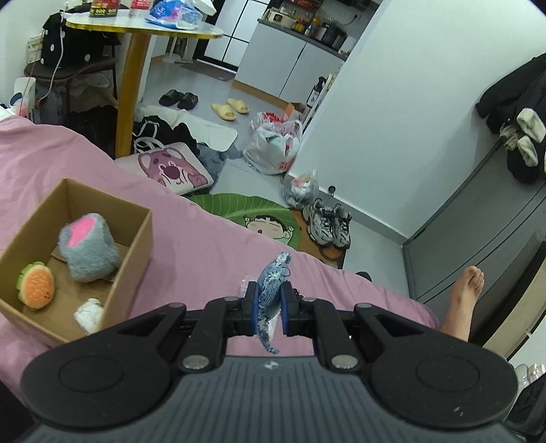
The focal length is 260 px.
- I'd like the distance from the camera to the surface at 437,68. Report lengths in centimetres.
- 80.9 centimetres
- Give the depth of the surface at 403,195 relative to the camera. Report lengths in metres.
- 1.310 metres
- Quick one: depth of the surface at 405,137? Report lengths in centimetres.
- 110.3 centimetres
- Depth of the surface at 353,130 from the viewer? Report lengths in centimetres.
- 117.0 centimetres
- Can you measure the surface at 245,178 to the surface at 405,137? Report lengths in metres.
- 0.867 metres
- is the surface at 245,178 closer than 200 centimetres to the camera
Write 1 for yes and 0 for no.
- 1
